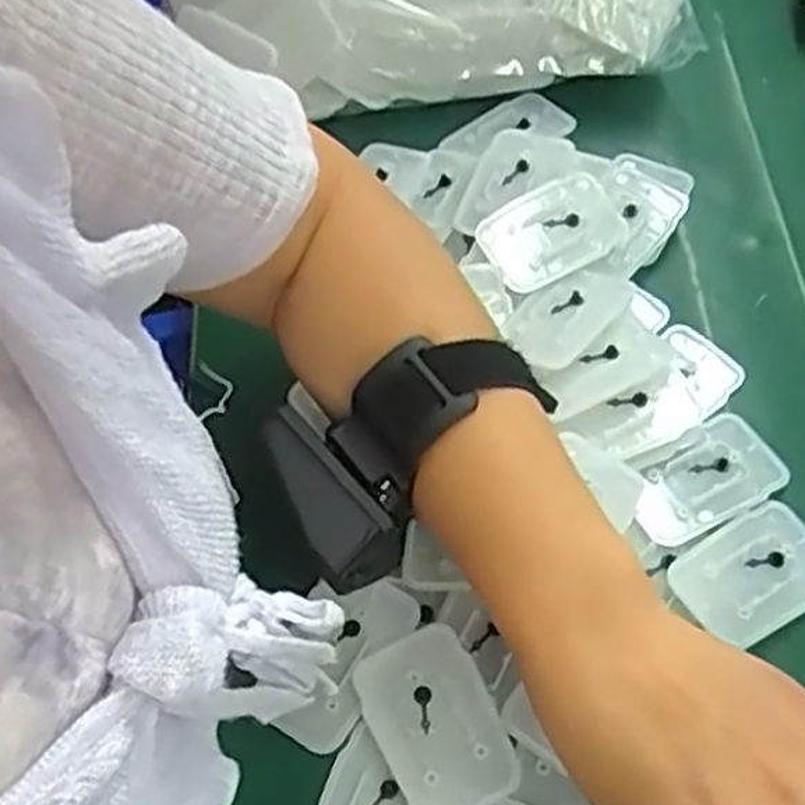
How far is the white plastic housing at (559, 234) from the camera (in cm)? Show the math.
Edges: (487, 262), (611, 200)
Physical size ≈ 6.9 cm
Size in the image = √((611 − 487)² + (262 − 200)²) = 139 px
Focal length ≈ 940 px
Distance = focal length × physical size / size in the image = 940 × 6.9 / 139 = 46.7 cm
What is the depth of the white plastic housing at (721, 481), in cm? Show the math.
Edges: (636, 524), (767, 443)
Physical size ≈ 6.6 cm
Size in the image = √((767 − 636)² + (524 − 443)²) = 154 px
Distance = focal length × physical size / size in the image = 940 × 6.6 / 154 = 40.3 cm
